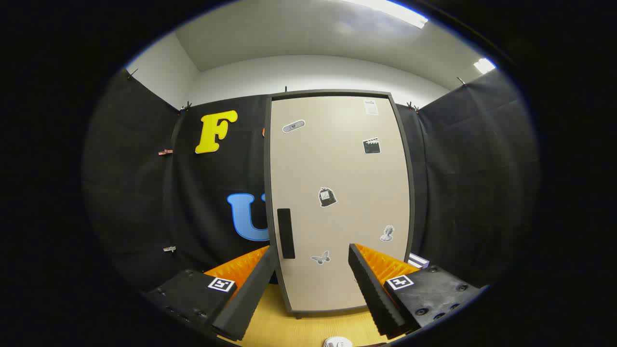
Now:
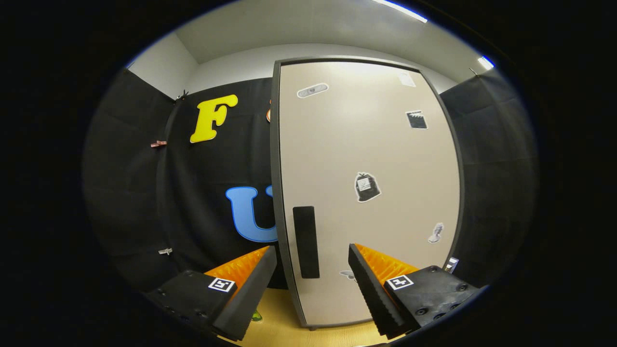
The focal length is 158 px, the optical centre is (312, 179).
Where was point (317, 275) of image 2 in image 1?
[293, 258]
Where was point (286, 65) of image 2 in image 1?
[275, 100]
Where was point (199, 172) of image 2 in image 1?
[204, 180]
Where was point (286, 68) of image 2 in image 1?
[275, 103]
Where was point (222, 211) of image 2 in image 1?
[224, 214]
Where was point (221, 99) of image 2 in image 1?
[222, 114]
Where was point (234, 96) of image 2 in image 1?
[234, 112]
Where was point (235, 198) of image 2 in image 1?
[235, 203]
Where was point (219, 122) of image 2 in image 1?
[221, 136]
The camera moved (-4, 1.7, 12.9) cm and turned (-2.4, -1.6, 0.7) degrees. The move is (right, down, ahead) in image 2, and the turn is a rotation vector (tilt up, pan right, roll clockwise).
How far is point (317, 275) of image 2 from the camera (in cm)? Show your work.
In image 1: (293, 258)
Lens distortion: too large to triangulate
Estimated depth ≈ 24.9 cm
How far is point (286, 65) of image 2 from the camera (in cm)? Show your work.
In image 1: (275, 100)
Lens distortion: too large to triangulate
Estimated depth ≈ 26.7 cm
